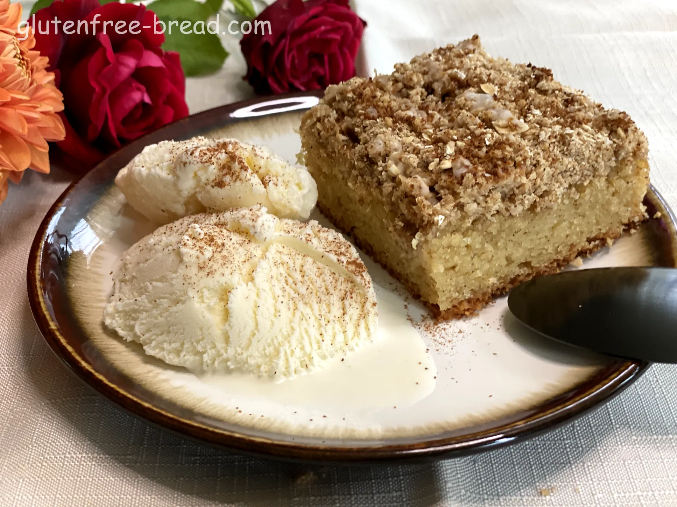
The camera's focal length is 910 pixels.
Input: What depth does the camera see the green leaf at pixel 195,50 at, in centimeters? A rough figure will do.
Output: 39
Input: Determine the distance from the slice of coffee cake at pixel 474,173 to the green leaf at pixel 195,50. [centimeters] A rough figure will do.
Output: 18
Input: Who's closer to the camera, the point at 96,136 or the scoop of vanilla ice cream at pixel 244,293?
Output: scoop of vanilla ice cream at pixel 244,293
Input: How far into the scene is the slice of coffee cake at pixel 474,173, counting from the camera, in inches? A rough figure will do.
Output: 10
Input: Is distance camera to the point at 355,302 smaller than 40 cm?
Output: yes
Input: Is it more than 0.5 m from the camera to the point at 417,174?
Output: no
